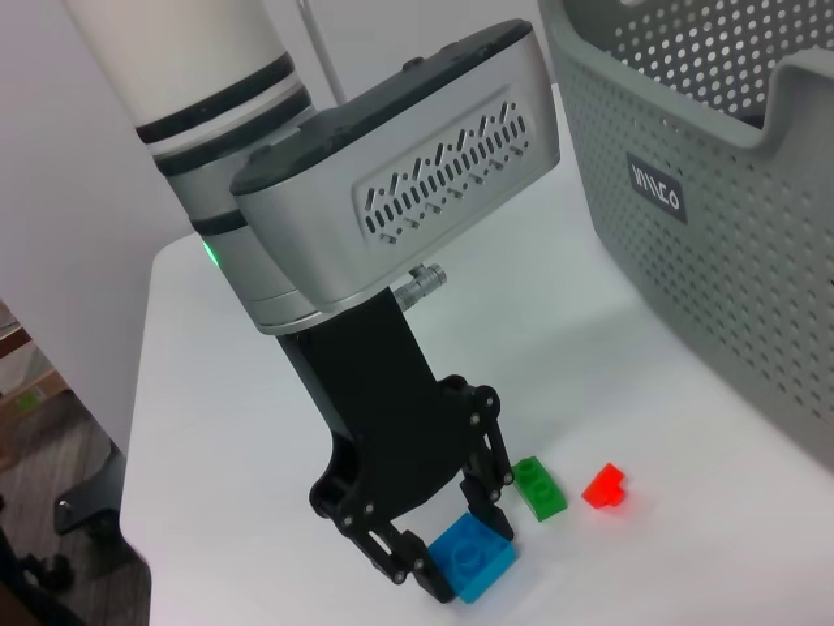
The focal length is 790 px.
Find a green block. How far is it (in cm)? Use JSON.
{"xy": [541, 489], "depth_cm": 37.6}
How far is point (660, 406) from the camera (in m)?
0.406
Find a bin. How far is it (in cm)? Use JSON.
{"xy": [730, 249], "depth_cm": 32.8}
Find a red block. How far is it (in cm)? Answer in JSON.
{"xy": [606, 487], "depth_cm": 36.2}
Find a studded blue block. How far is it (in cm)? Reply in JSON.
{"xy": [472, 560], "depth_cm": 35.7}
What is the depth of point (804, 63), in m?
0.225
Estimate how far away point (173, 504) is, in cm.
47.3
